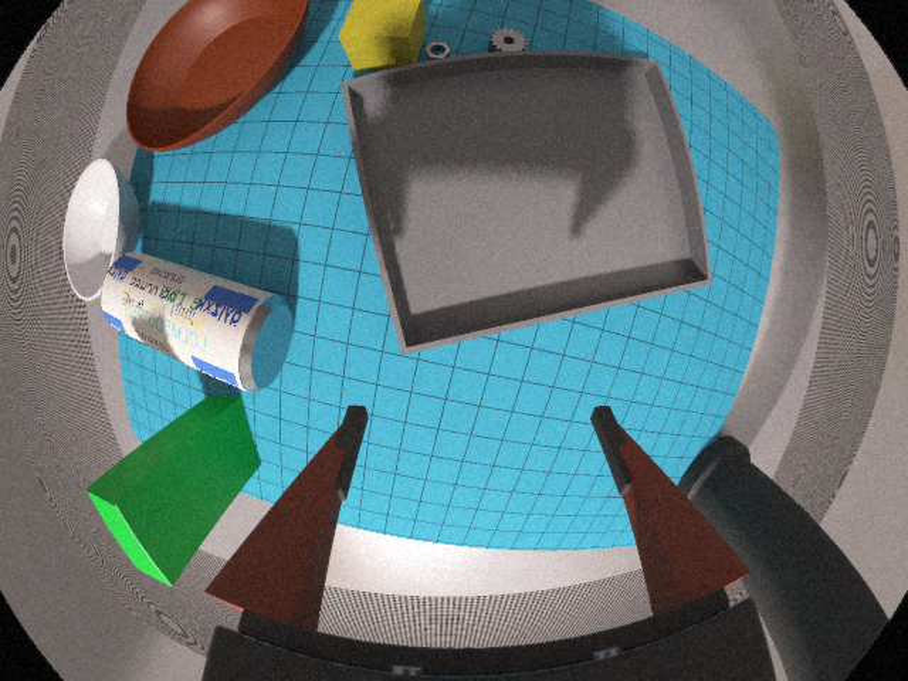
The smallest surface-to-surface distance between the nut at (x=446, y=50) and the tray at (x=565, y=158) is 0.3 inches.
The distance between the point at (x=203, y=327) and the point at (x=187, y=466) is 3.0 inches.
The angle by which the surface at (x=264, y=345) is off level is 90 deg.
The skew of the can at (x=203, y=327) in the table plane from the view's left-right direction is 18 deg.
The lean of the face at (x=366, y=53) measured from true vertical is 0 deg.
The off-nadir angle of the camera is 14 deg.
